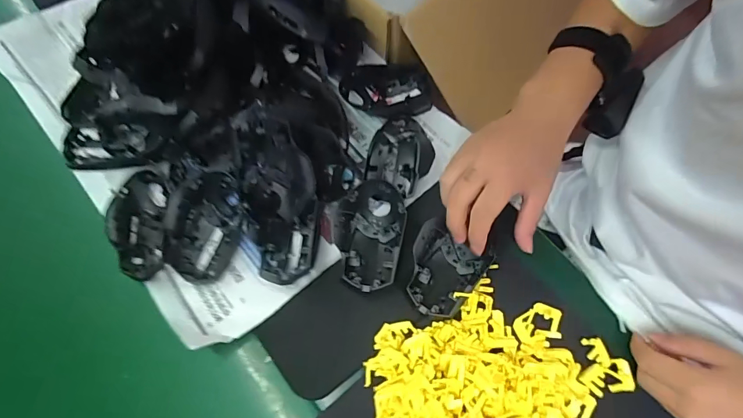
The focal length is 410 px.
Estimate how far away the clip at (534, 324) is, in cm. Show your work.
Endpoints: (512, 323), (561, 323)
Actual size ≈ 4.8 cm
Apparent size = 561 − 512 = 49 px
Distance from the camera = focal length × actual size ÷ apparent size = 410 × 4.8 ÷ 49 = 40.2 cm
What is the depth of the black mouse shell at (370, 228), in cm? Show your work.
Endpoints: (379, 179), (357, 290)
Actual size ≈ 11.9 cm
Apparent size = √((379 − 357)² + (290 − 179)²) = 113 px
Distance from the camera = focal length × actual size ÷ apparent size = 410 × 11.9 ÷ 113 = 43.2 cm
